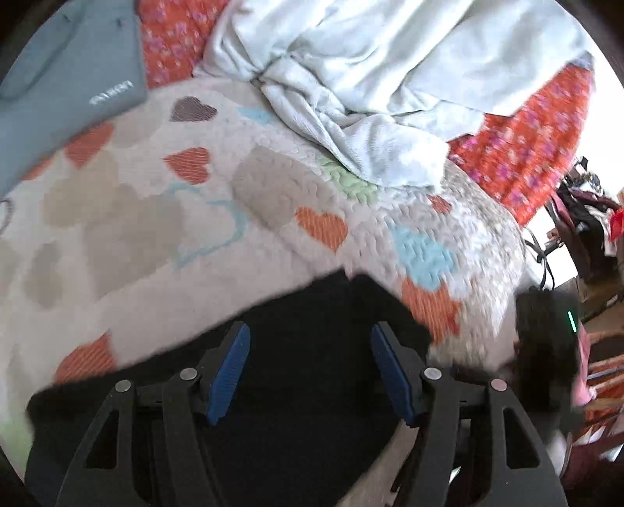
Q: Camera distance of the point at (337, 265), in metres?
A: 0.227 m.
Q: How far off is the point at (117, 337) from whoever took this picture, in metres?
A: 0.133 m.
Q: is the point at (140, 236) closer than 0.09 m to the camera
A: No.
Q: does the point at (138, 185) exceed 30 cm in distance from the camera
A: No.
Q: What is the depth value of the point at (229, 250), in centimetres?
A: 20.0 cm.
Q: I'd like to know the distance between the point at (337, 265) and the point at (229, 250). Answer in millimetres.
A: 101 mm.
